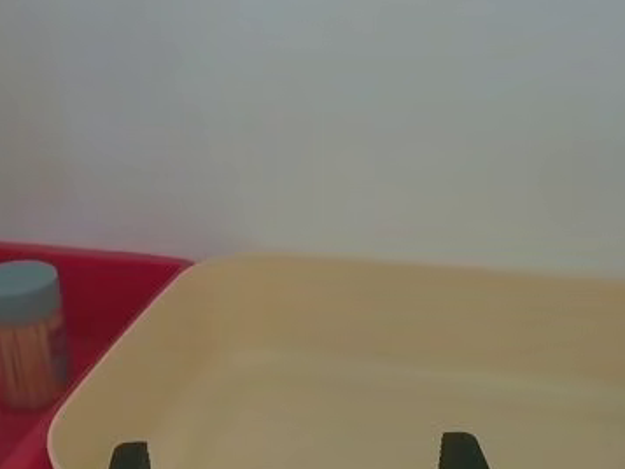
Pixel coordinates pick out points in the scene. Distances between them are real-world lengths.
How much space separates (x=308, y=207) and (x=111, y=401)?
192 millimetres

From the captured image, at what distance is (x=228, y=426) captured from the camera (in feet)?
1.335

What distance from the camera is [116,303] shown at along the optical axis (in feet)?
1.543

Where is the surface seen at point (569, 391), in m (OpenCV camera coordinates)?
(0.166, 0.102, 0.449)

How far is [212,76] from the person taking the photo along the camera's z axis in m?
0.441

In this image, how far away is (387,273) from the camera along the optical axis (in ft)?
1.487

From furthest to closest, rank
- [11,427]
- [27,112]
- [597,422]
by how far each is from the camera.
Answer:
[27,112], [597,422], [11,427]

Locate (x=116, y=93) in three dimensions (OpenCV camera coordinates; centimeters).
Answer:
(-12.8, -9.1, 45.4)

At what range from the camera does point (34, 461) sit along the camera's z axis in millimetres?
263

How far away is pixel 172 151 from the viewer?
461 millimetres

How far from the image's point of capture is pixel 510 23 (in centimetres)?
40.9

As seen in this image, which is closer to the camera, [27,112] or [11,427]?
[11,427]

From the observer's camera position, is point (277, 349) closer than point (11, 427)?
No

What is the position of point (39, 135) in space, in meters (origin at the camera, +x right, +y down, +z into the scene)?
(-0.188, -0.068, 0.471)

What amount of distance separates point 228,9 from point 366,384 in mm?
251

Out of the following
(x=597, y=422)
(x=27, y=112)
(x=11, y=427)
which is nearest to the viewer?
(x=11, y=427)

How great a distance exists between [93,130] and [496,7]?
26.1 centimetres

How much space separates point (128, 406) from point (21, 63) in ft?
0.820

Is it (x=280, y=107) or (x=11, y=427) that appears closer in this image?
(x=11, y=427)

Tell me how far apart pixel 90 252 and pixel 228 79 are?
0.499 ft

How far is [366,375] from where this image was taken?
0.465 metres

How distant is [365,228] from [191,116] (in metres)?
0.134

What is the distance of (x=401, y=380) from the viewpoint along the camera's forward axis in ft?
1.513
